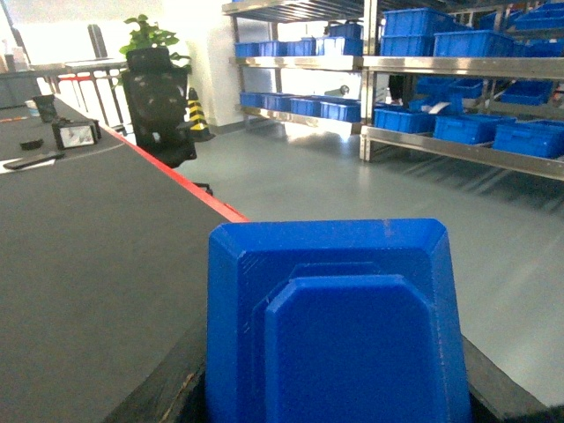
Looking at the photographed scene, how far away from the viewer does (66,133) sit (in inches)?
52.75

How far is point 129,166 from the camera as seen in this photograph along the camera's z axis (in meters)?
1.133

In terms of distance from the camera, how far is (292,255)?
64mm

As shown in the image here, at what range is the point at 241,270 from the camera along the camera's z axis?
0.062m

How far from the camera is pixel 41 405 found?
391mm

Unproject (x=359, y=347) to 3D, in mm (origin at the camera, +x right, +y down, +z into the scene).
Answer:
(12, 22, 62)

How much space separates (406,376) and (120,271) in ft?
2.115

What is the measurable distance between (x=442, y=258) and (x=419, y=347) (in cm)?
1.8

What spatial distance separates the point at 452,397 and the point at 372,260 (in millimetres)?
28

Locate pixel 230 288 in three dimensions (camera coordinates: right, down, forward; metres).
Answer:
(-0.011, 0.012, 0.063)

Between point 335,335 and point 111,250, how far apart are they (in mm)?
718

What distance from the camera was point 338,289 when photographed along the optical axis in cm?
6.0

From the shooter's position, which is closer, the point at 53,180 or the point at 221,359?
the point at 221,359

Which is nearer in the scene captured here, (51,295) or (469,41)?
(51,295)

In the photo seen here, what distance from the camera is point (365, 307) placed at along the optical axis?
6.1 centimetres

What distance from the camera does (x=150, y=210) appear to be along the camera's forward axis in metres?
0.839

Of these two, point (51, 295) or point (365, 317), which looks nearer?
point (365, 317)
